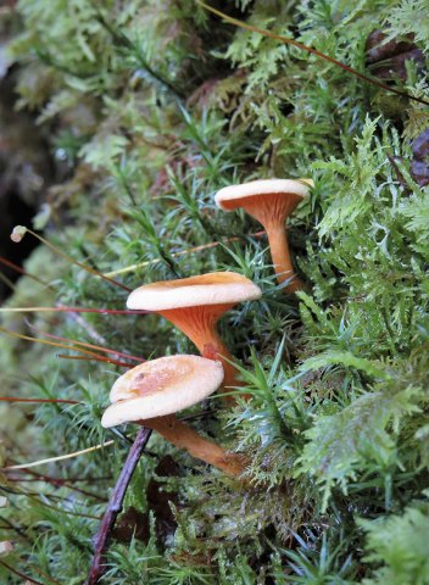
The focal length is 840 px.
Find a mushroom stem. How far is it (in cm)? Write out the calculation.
Location: (195, 444)
Endpoints: (141, 421), (243, 471)
Size in the image = √((243 − 141)² + (471 − 421)²) = 114 px
Real size ≈ 2.9 cm
Distance from the camera = focal length × real size ÷ size in the image = 840 × 2.9 ÷ 114 = 21.4 cm
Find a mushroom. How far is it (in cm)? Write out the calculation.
Location: (168, 399)
Endpoints: (126, 372), (243, 463)
Size in the image = √((243 − 126)² + (463 − 372)²) = 148 px
Real size ≈ 3.6 cm
Distance from the camera = focal length × real size ÷ size in the image = 840 × 3.6 ÷ 148 = 20.4 cm
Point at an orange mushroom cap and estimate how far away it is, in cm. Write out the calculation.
Location: (194, 291)
Endpoints: (127, 300), (257, 287)
Size in the image = √((257 − 127)² + (300 − 287)²) = 131 px
Real size ≈ 3.2 cm
Distance from the camera = focal length × real size ÷ size in the image = 840 × 3.2 ÷ 131 = 20.5 cm
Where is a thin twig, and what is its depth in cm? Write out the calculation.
Location: (183, 252)
Endpoints: (105, 274), (265, 232)
Size in the image = √((265 − 105)² + (274 − 232)²) = 165 px
Real size ≈ 5.0 cm
Distance from the camera = focal length × real size ÷ size in the image = 840 × 5.0 ÷ 165 = 25.5 cm
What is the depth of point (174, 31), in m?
0.292
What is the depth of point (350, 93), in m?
0.240
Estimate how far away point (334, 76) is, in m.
0.240
